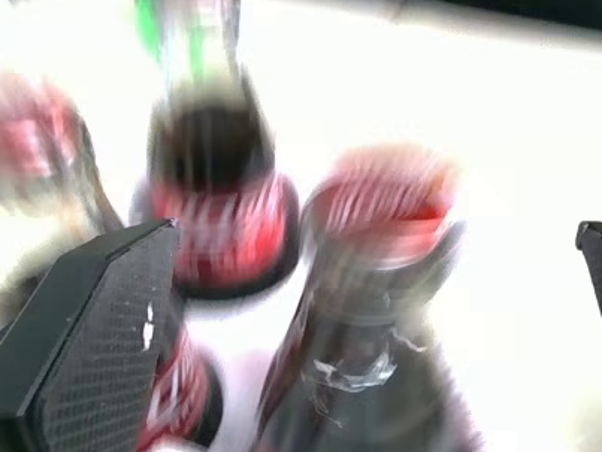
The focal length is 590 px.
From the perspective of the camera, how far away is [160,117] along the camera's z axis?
207 mm

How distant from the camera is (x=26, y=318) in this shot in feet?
0.229

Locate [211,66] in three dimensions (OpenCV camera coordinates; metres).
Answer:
(-0.029, -0.053, 0.192)

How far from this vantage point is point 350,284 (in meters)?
0.109

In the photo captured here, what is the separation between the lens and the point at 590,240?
9.9 cm

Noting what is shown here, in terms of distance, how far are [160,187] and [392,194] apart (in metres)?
0.133

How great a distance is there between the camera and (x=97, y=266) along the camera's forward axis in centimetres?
7.7

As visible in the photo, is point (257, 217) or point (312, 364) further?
point (257, 217)

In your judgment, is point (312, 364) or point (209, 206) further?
point (209, 206)

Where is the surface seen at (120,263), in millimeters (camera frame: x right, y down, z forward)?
(-24, 5, 79)

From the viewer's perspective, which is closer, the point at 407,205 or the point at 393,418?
the point at 407,205

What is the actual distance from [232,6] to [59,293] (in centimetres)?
13.7

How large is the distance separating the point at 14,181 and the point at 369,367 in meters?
0.083

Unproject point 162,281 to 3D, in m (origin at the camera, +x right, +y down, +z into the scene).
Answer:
(-0.022, 0.009, 0.096)

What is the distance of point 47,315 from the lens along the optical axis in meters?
0.069

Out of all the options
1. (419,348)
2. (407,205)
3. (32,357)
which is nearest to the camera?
(32,357)

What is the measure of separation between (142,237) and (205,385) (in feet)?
0.351

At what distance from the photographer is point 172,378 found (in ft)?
0.537

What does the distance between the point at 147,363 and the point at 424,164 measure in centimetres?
5.7

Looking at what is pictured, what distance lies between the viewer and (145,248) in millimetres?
88

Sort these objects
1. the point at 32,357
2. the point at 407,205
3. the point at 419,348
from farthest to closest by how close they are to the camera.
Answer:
the point at 419,348
the point at 407,205
the point at 32,357

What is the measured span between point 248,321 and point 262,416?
0.240ft

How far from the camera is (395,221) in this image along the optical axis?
10.0 centimetres
